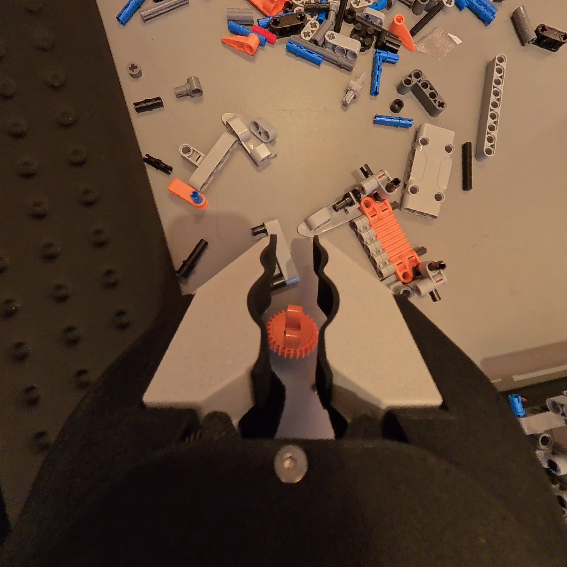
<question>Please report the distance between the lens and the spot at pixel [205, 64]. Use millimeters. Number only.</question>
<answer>172</answer>
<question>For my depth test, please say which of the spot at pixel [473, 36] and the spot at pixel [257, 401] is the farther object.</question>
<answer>spot at pixel [473, 36]</answer>
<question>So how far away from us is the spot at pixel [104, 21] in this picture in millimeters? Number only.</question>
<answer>170</answer>
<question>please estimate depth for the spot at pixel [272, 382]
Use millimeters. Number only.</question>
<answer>167</answer>
